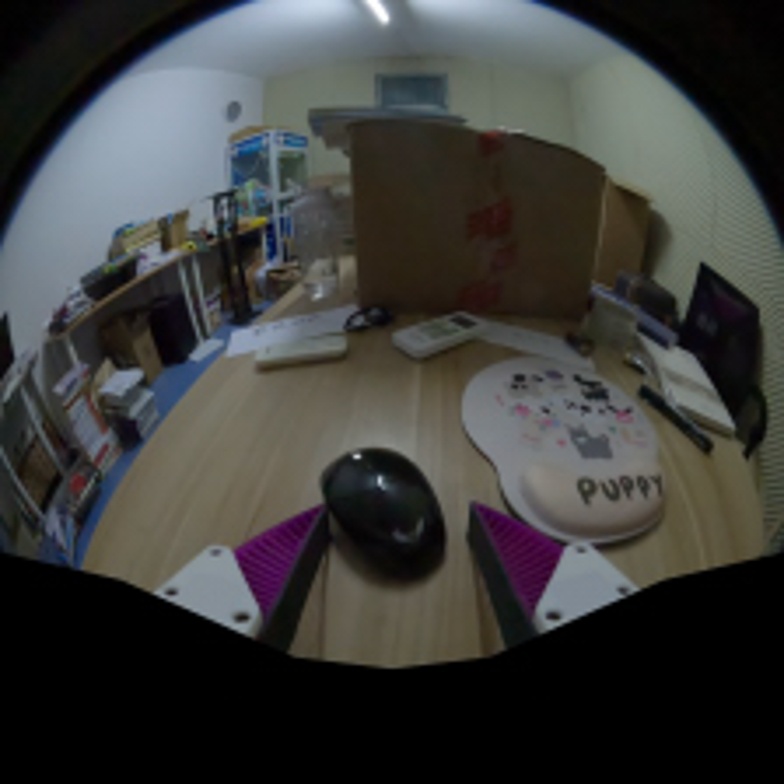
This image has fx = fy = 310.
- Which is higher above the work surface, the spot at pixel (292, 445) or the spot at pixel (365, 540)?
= spot at pixel (365, 540)
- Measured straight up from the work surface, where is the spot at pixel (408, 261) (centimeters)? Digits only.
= 8.8
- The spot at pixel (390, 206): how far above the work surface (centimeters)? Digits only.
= 17.5
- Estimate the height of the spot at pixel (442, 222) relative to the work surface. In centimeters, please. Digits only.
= 15.2
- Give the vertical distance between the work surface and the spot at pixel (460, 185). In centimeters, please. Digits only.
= 21.2
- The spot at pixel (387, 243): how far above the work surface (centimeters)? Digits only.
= 11.8
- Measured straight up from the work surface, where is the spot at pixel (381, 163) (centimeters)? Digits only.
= 24.2
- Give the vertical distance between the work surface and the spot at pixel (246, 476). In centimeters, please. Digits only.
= 0.0
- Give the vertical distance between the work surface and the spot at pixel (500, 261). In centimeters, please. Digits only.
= 9.5
